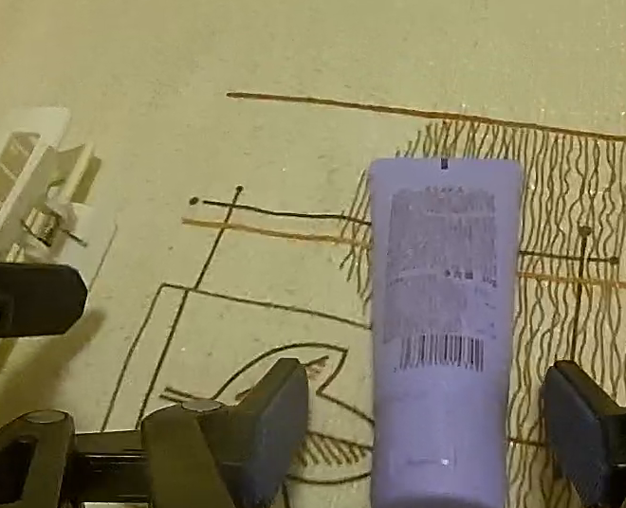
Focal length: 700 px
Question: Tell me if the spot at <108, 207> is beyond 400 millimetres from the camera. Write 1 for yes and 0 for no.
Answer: 0

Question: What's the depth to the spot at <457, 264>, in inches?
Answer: 6.3

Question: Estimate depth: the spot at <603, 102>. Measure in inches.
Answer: 8.3

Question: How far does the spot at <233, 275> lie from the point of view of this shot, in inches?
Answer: 8.1

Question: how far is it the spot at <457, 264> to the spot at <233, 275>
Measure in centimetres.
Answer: 7.1

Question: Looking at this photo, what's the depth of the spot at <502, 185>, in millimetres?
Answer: 188

